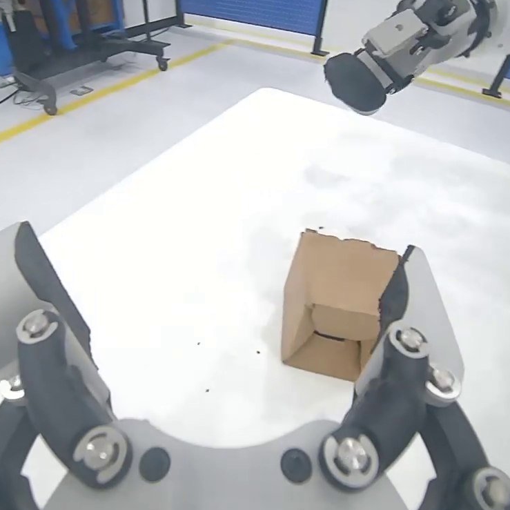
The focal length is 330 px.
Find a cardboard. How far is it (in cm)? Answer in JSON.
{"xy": [336, 280], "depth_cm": 24.1}
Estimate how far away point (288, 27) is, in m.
2.91
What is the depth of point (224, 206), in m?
0.42
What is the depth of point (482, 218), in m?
0.45
